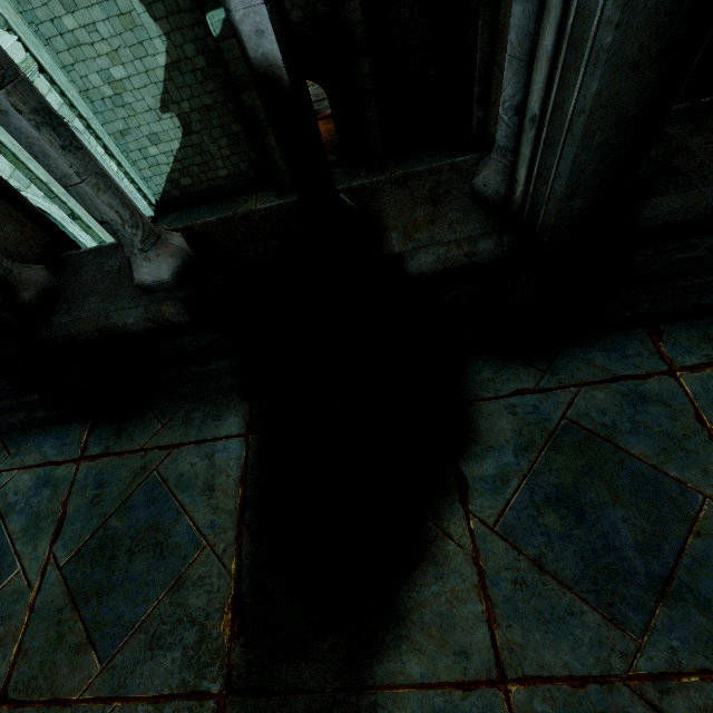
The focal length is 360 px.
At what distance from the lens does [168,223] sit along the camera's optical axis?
1319 cm

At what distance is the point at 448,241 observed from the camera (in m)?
1.74

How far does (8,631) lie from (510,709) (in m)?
2.88

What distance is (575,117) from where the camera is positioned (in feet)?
3.91

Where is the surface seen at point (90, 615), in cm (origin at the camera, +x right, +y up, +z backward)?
(-159, -155, -213)

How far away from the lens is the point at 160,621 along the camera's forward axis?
2039 millimetres

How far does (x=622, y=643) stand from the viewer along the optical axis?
1609 millimetres

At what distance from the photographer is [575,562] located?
1.79 meters

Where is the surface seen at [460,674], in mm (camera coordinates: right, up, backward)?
(487, -1487, -1667)

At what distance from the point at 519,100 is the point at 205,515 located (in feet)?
8.96

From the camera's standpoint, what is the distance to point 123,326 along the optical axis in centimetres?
200

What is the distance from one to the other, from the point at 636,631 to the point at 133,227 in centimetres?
303

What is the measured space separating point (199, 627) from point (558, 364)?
2.64 metres

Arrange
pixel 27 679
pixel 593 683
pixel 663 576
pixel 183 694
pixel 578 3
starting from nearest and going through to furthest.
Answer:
pixel 578 3 < pixel 593 683 < pixel 663 576 < pixel 183 694 < pixel 27 679

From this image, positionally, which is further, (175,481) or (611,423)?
(175,481)

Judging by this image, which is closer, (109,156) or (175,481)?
(175,481)

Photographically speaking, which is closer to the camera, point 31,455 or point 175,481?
point 175,481

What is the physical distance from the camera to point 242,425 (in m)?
2.57

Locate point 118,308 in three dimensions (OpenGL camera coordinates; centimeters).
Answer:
(-133, 27, -200)

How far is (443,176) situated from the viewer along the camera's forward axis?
6.52 ft

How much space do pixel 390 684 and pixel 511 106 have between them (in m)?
2.62

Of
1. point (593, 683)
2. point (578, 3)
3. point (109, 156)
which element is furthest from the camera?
point (109, 156)

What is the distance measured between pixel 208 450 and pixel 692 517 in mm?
2822
